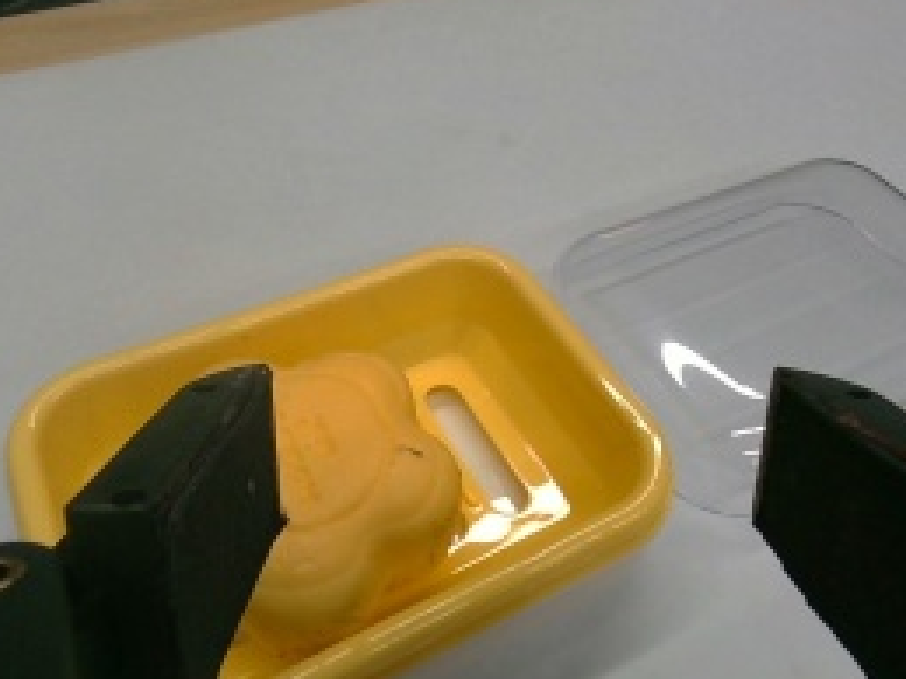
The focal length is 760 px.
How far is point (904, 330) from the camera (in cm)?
24.3
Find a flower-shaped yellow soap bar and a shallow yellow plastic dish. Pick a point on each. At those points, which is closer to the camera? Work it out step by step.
Flower-shaped yellow soap bar: at (369, 470), depth ≈ 14.7 cm
Shallow yellow plastic dish: at (453, 313), depth ≈ 20.9 cm
Comparison: 14.7 < 20.9
Answer: flower-shaped yellow soap bar
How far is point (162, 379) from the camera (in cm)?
17.7
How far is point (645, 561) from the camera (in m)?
0.188
